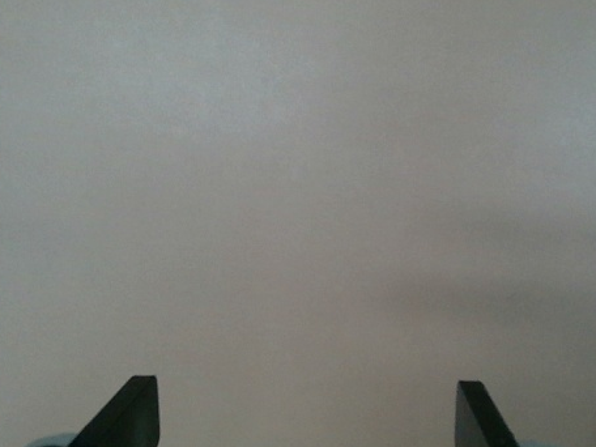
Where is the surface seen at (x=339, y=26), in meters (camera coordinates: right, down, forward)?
(0.049, -0.231, 0.587)

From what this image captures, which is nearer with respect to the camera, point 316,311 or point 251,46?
point 251,46

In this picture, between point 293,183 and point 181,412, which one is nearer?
point 293,183

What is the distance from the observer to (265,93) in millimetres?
610

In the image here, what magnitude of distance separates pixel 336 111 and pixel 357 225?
14.1 cm

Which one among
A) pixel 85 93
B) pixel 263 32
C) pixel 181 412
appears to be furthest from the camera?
pixel 181 412

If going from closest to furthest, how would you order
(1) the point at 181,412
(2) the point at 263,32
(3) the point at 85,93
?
(2) the point at 263,32
(3) the point at 85,93
(1) the point at 181,412

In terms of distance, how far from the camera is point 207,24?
1.984 ft

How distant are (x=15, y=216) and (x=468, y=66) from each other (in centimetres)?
59.6

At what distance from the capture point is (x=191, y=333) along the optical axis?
0.67 m

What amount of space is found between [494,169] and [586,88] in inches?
5.54

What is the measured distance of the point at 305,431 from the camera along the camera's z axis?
679 mm

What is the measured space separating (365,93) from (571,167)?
264mm

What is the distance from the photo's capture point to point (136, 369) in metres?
0.69

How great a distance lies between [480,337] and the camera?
629mm

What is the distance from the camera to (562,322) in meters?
0.61

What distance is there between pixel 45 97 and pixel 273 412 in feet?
1.62

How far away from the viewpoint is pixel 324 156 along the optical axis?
0.61m

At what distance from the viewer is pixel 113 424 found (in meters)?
0.13

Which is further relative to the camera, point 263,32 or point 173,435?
point 173,435

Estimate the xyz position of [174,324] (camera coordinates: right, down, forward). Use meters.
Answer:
(-0.159, 0.131, 0.675)

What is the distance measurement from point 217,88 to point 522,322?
47.6cm

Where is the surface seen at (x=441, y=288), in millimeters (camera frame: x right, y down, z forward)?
(180, 81, 625)
